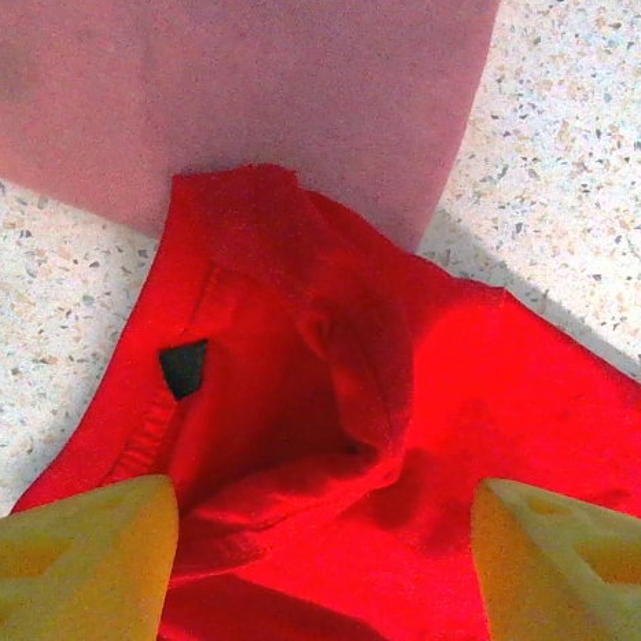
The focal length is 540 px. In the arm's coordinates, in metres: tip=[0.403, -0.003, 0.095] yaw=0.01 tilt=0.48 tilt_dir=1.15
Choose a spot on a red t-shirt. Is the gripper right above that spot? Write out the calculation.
Red t-shirt: pixel (288, 380)
Spot straight below the gripper: (276, 419)
Error right in the image ≈ 0.003 m
Error up in the image ≈ 0.011 m
Image right, in the arm's axes = (cos(yaw), sin(yaw)) = (cos(0.01), sin(0.01)) = (1.000, 0.010)
Image up, in the arm's axes = (-sin(yaw), cos(yaw)) = (-0.010, 1.000)
Move = error right × image right + error up × image up = 0.003 × (1.000, 0.010) + 0.011 × (-0.010, 1.000) = (0.003, 0.011) m
New position = tip + move = (0.403, -0.003) + (0.003, 0.011) = (0.406, 0.008) m
Distance to move = √(0.003² + 0.011²) = 0.011 m
Lined up (within 0.02 m)? 0.011 < 0.02, so yes
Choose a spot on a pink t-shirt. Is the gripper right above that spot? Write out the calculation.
Pink t-shirt: pixel (220, 78)
Spot straight below the gripper: (276, 419)
Error right in the image ≈ -0.017 m
Error up in the image ≈ 0.088 m
Image right, in the arm's axes = (cos(yaw), sin(yaw)) = (cos(0.01), sin(0.01)) = (1.000, 0.010)
Image up, in the arm's axes = (-sin(yaw), cos(yaw)) = (-0.010, 1.000)
Move = error right × image right + error up × image up = -0.017 × (1.000, 0.010) + 0.088 × (-0.010, 1.000) = (-0.018, 0.088) m
New position = tip + move = (0.403, -0.003) + (-0.018, 0.088) = (0.385, 0.085) m
Distance to move = √((-0.018)² + 0.088²) = 0.090 m
Lined up (within 0.02 m)? 0.090 ≥ 0.02, so no
